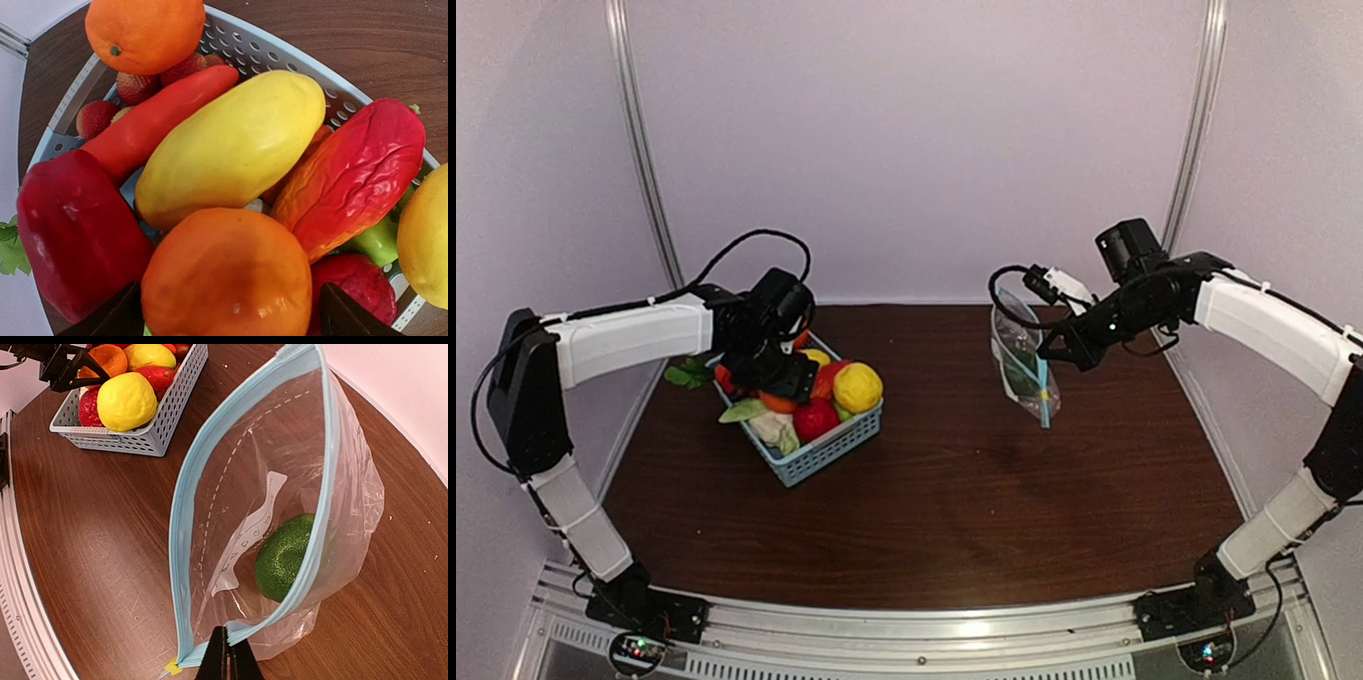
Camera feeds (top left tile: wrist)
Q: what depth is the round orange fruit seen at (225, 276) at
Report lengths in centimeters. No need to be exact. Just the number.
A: 7
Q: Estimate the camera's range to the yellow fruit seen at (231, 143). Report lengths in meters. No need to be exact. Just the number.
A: 0.10
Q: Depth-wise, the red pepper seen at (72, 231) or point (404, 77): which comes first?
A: red pepper seen at (72, 231)
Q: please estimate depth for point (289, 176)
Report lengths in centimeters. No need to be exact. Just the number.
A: 12
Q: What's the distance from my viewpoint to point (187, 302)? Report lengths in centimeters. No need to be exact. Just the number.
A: 7
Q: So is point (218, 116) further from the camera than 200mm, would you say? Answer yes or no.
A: No.
